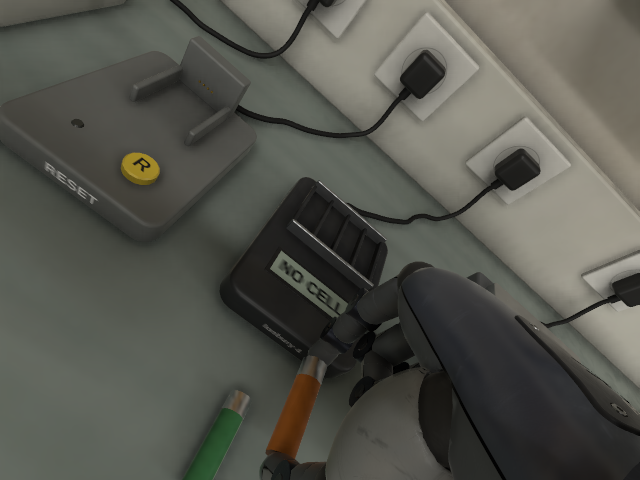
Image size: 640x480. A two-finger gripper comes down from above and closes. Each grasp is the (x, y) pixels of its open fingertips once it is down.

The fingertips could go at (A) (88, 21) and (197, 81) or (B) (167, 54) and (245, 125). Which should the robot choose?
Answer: B

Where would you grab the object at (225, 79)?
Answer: [[147, 65], [245, 117]]

